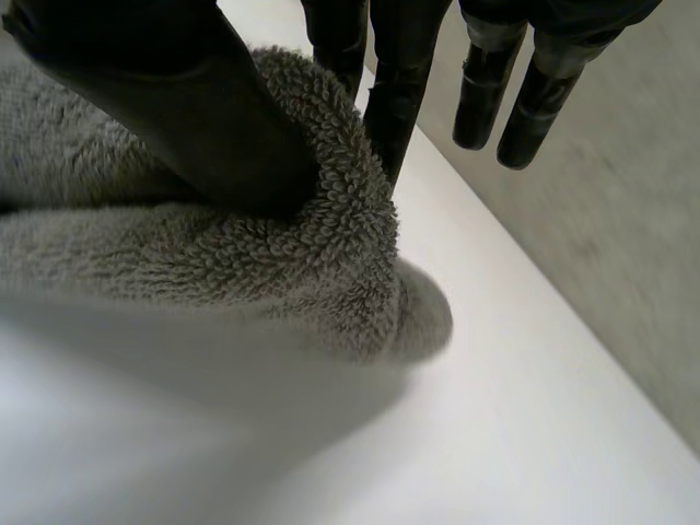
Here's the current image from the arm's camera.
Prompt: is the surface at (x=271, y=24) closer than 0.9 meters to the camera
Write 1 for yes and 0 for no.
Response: 1

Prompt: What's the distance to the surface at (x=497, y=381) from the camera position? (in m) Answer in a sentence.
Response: The surface at (x=497, y=381) has a depth from the camera of 0.440 meters.

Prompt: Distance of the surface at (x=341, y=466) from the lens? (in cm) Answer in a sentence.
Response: Looking through the camera, the surface at (x=341, y=466) is about 30.7 centimeters away.

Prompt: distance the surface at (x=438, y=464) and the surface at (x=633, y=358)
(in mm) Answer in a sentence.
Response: The surface at (x=438, y=464) and the surface at (x=633, y=358) are 397 millimeters apart.

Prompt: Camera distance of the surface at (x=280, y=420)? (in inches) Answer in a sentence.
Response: Seen from the camera, the surface at (x=280, y=420) lies at a depth of 12.0 inches.

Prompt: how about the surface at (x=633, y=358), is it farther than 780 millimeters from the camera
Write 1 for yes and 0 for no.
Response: 0

